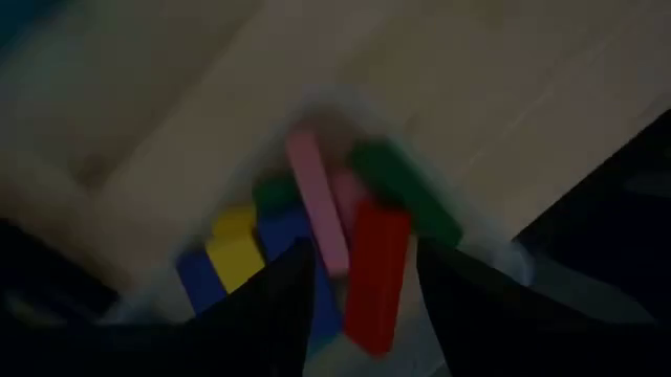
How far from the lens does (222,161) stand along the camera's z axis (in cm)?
18.6

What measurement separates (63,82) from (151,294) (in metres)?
0.13

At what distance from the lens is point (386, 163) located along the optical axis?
6.25 inches

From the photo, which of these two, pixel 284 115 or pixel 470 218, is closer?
pixel 284 115

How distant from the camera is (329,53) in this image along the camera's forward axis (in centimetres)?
17.3

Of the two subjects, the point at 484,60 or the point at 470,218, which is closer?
the point at 484,60

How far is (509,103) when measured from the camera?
18.9 centimetres

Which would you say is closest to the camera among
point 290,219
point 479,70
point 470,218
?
point 290,219

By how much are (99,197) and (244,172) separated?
8.2cm

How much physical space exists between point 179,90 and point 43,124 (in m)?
0.07

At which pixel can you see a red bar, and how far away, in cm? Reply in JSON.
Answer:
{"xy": [373, 274], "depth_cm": 15.9}

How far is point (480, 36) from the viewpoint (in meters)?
0.18

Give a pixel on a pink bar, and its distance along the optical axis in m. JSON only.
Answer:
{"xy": [314, 199], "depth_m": 0.155}

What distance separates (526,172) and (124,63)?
0.23 m

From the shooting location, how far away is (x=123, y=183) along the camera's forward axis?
18.5 centimetres

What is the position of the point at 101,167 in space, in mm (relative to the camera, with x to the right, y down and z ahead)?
(-127, -13, 181)

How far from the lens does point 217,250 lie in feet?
0.54

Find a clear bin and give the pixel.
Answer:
(501, 248)

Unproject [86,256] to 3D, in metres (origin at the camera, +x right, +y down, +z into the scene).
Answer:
(-0.147, 0.038, 0.196)

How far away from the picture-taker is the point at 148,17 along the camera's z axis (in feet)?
0.53
